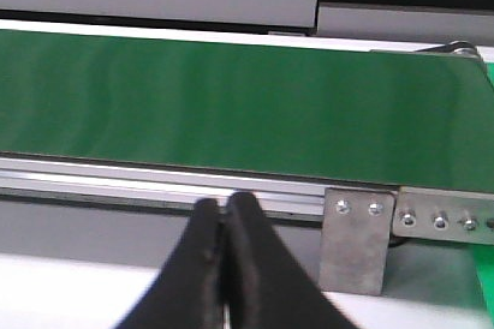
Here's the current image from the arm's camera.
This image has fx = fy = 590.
true width of the metal bracket at column 358, row 215: 3 cm.
the metal bracket at column 358, row 215 observed depth: 30 cm.
